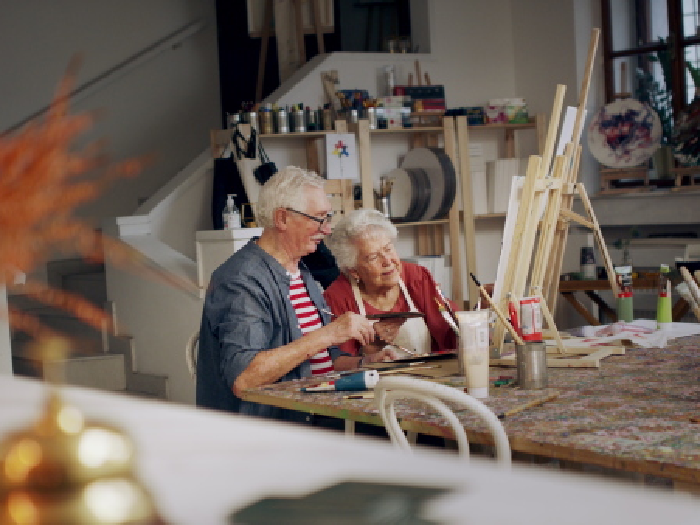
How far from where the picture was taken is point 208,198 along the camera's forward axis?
7.22 meters

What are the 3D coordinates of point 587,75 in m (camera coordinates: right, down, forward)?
(0.82, -0.64, 3.78)

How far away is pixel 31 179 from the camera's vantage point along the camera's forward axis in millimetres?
641

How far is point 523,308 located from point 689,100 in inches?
200

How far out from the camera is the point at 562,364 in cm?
306

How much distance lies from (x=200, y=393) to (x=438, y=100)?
15.6ft

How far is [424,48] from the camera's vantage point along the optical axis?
8191 millimetres

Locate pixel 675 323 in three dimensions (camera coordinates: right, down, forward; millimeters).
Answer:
(1141, 215, 3859)

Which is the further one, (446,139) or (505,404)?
(446,139)

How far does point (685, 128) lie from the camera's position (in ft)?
24.1

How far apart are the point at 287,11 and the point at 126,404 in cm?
748

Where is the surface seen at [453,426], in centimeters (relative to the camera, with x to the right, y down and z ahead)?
(22, 34, 228)

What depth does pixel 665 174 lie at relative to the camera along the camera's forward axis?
7759 mm

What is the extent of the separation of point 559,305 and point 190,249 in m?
2.74

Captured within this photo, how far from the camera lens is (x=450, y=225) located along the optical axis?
25.5 ft

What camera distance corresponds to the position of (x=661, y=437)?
7.00 feet

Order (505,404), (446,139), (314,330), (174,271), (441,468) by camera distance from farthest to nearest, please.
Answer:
(446,139) > (174,271) > (314,330) > (505,404) > (441,468)

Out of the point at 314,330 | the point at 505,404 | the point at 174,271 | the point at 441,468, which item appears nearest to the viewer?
the point at 441,468

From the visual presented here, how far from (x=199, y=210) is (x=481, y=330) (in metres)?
4.70

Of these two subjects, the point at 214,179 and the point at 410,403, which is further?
the point at 214,179

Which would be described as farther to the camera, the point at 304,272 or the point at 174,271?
the point at 174,271

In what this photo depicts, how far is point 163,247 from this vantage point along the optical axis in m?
6.68

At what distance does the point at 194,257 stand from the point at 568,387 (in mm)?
4836
